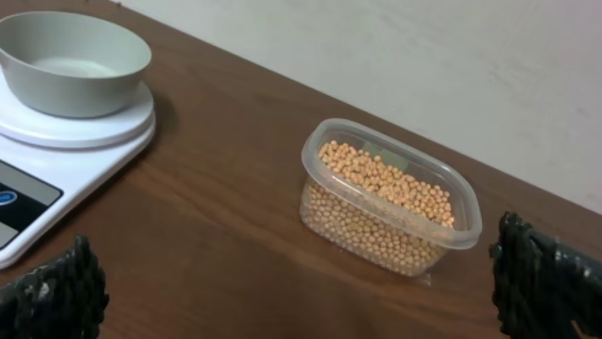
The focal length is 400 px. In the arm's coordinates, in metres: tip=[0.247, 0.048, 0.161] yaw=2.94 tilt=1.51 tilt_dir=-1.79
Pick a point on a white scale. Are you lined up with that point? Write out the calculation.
White scale: at (3, 163)
Where the gripper would land if it went straight down: below the image
Offset right in the image: about -0.164 m
Offset up in the image: about 0.163 m
Image right, in the arm's axes = (cos(yaw), sin(yaw)) = (cos(2.94), sin(2.94)) = (-0.980, 0.200)
Image up, in the arm's axes = (-sin(yaw), cos(yaw)) = (-0.200, -0.980)
Move = offset right * image right + offset up * image up = -0.164 * (-0.980, 0.200) + 0.163 * (-0.200, -0.980) = (0.128, -0.193) m
Target = tip + move = (0.247, 0.048) + (0.128, -0.193) = (0.375, -0.145) m
Distance to move = sqrt(0.128^2 + (-0.193)^2) = 0.232 m
Lined up (within 0.02 m)? 0.232 >= 0.02, so no
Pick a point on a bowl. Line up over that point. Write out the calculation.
Bowl: at (74, 59)
Where the gripper would land if it went straight down: below the image
Offset right in the image: about -0.179 m
Offset up in the image: about 0.293 m
Image right, in the arm's axes = (cos(yaw), sin(yaw)) = (cos(2.94), sin(2.94)) = (-0.980, 0.200)
Image up, in the arm's axes = (-sin(yaw), cos(yaw)) = (-0.200, -0.980)
Move = offset right * image right + offset up * image up = -0.179 * (-0.980, 0.200) + 0.293 * (-0.200, -0.980) = (0.117, -0.323) m
Target = tip + move = (0.247, 0.048) + (0.117, -0.323) = (0.364, -0.275) m
Distance to move = sqrt(0.117^2 + (-0.323)^2) = 0.344 m
Already lined up (within 0.02 m)? 0.344 >= 0.02, so no
